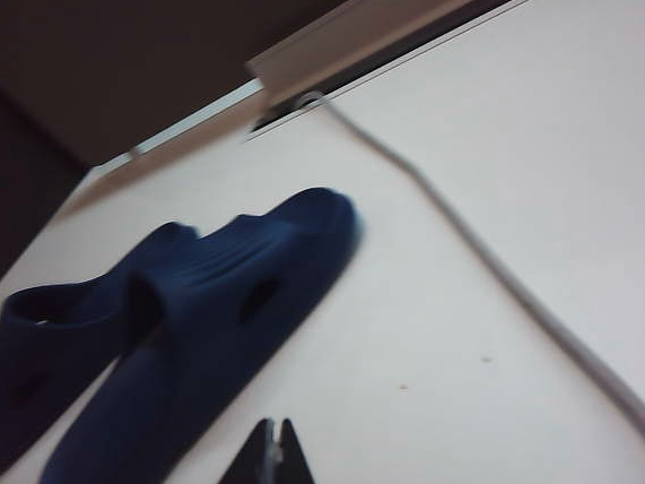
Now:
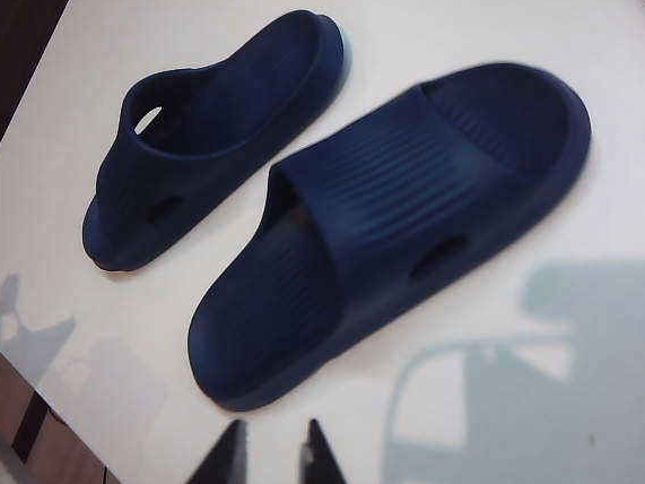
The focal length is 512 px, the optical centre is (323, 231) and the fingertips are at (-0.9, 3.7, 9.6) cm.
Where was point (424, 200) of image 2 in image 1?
[245, 255]
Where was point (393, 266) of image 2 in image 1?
[223, 301]
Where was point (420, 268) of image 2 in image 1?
[253, 317]
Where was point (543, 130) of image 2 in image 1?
[324, 209]
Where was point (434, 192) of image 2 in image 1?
[253, 249]
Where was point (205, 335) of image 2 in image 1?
[56, 475]
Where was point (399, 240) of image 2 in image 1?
[225, 278]
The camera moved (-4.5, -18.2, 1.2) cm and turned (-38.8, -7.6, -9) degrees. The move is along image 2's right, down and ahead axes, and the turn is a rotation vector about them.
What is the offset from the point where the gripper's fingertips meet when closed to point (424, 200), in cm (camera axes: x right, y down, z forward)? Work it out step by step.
Same point in image 1: (245, 255)
Lens distortion: small
With the camera's turn undone = (245, 255) rotated by (38.8, 7.6, 9) degrees = (335, -150)
Shift in y = -150 - 200 = -350 px
Pixels from centre = -150 - 231 = -381 px
Depth = (focal length × move down - pixels from centre × move ahead) / shift = (512 × (-18.2) - (-381) × 1.2) / (-350) = (-9318.4 - (-457.2)) / (-350) = -8861.2 / (-350) = 25.3 cm
Right of the camera = (x - centre x) × depth / focal length = (424 - 323) × 25.3 / 512 = 5.0 cm
Down from the camera = (y - centre y) × depth / focal length = (200 - 231) × 25.3 / 512 = -1.5 cm
From the fingertips = (right, down, depth) - fingertips = (5.0, -1.5, 25.3) - (-0.9, 3.7, 9.6) = (5.9, -5.2, 15.7) cm
Would the fingertips close on that exact spot? no
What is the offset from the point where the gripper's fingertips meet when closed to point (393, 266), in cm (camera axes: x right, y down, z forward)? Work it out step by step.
Same point in image 1: (223, 301)
Lens distortion: small
With the camera's turn undone = (223, 301) rotated by (38.8, 7.6, 9) degrees = (304, -88)
Shift in y = -88 - 266 = -354 px
Pixels from centre = -88 - 231 = -319 px
Depth = (focal length × move down - pixels from centre × move ahead) / shift = (512 × (-18.2) - (-319) × 1.2) / (-354) = (-9318.4 - (-382.8)) / (-354) = -8935.6 / (-354) = 25.2 cm
Right of the camera = (x - centre x) × depth / focal length = (393 - 323) × 25.2 / 512 = 3.4 cm
Down from the camera = (y - centre y) × depth / focal length = (266 - 231) × 25.2 / 512 = 1.7 cm
From the fingertips = (right, down, depth) - fingertips = (3.4, 1.7, 25.2) - (-0.9, 3.7, 9.6) = (4.3, -2.0, 15.6) cm
Would the fingertips close on that exact spot? no
